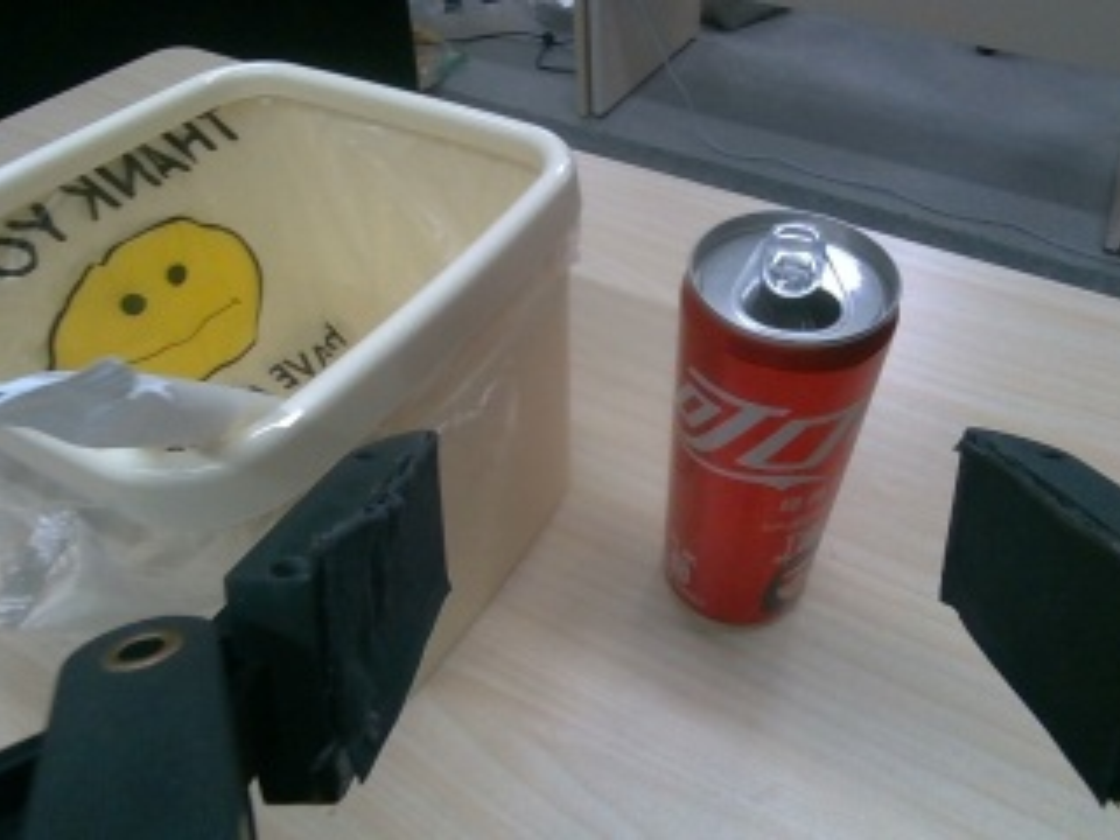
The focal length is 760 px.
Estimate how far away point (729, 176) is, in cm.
168.1
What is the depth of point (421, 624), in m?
0.087
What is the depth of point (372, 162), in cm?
28.0
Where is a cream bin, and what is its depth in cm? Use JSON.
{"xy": [411, 211], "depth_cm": 28.6}
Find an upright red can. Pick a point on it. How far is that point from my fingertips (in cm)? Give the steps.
Where the fingertips would meet: at (685, 464), depth: about 11.2 cm
Upright red can: at (782, 421), depth: about 19.7 cm
Ahead = object depth - fingertip depth = 19.7 - 11.2 = 8.5 cm
Right of the fingertips: about 3.2 cm
Down from the fingertips: about -0.6 cm
Straight-line distance = sqrt(ahead^2 + right^2 + down^2) = sqrt(8.5^2 + 3.2^2 + (-0.6)^2) = 9.1 cm
